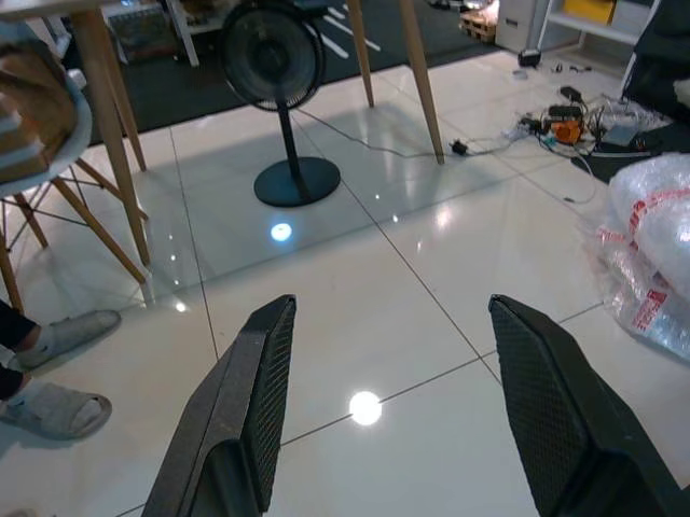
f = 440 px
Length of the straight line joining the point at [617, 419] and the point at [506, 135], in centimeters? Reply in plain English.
Going straight from the point at [617, 419] to the point at [506, 135] covers 163.1 centimeters.
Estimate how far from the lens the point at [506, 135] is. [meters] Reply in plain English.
The point at [506, 135] appears at a camera distance of 1.546 meters.
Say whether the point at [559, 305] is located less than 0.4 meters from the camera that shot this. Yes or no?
no
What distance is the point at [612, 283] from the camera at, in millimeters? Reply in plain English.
The point at [612, 283] appears at a camera distance of 1009 millimeters.
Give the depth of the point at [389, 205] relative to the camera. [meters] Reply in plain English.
The distance from the camera to the point at [389, 205] is 1.335 meters.
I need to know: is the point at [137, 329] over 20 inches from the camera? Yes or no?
yes
